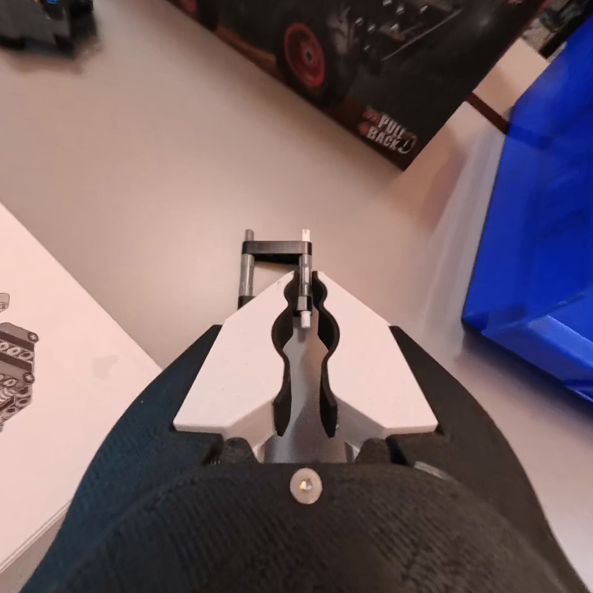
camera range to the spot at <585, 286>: 10.5cm
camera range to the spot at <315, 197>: 18.1cm
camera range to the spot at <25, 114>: 15.0cm
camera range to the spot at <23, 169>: 14.1cm
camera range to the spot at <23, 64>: 15.7cm
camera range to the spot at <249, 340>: 8.9cm
